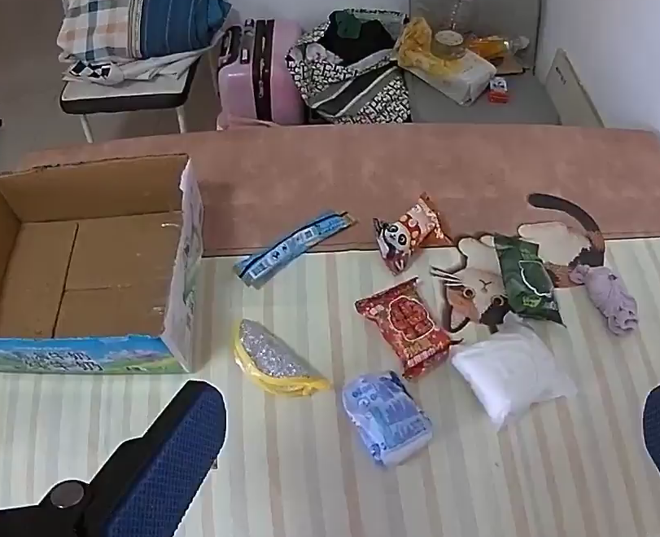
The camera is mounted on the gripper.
Which one is deeper in the image, the open cardboard box at (72, 266) or the light blue pack at (385, 415)? Format: JSON Answer: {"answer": "open cardboard box"}
Which one is deeper in the image, the panda snack bag at (408, 231) or the white pouch at (514, 371)? Format: JSON Answer: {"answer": "panda snack bag"}
Which one is deeper in the image, the yellow-rimmed silver pouch at (274, 359) or point (312, 237)? Format: JSON Answer: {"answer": "point (312, 237)"}
Which one is deeper in the image, point (57, 68) or the green pack at (526, 289)? Format: JSON Answer: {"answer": "point (57, 68)"}
Which one is deeper in the image, point (521, 72) or the red pack at (411, 327)? Format: JSON Answer: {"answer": "point (521, 72)"}
Tell me if point (507, 424) is nearer to the camera than 300 mm. Format: JSON Answer: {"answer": false}
Give me the depth of point (303, 531). Answer in mm. No need to be exact. Format: JSON Answer: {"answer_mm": 482}
How far away does point (577, 199) sit from the point where this was shot? Answer in mm. No need to be exact. Format: JSON Answer: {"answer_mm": 698}
